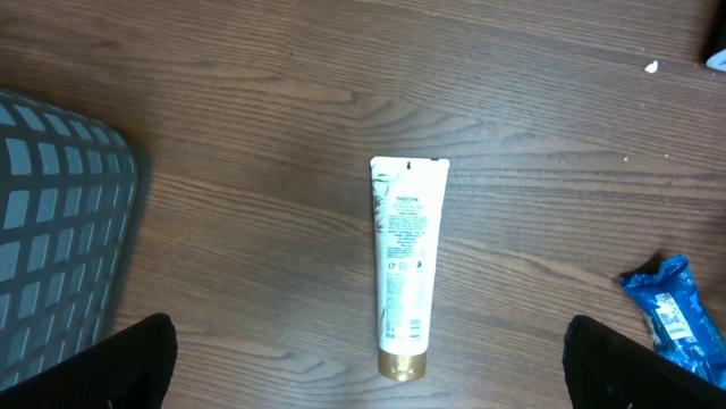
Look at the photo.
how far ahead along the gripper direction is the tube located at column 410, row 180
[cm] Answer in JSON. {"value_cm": 26.8}
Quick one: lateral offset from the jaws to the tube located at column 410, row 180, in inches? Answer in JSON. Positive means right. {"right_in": 1.7}
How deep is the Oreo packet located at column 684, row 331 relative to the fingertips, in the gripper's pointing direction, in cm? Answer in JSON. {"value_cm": 18.4}
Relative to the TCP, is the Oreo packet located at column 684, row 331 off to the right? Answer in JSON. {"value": true}
